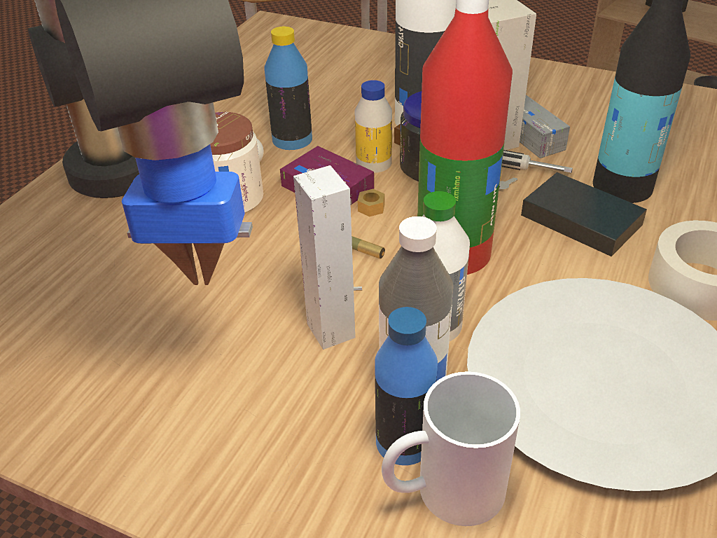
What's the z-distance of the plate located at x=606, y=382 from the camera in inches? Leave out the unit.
29.6

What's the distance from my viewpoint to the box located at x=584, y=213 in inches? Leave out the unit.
36.2

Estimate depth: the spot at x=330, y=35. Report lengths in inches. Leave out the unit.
53.9

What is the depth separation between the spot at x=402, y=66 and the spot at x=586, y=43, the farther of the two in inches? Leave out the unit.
72.5

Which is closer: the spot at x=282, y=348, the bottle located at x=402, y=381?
bottle located at x=402, y=381

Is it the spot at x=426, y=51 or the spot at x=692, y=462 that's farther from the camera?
spot at x=426, y=51

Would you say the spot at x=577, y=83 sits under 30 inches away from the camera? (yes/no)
no

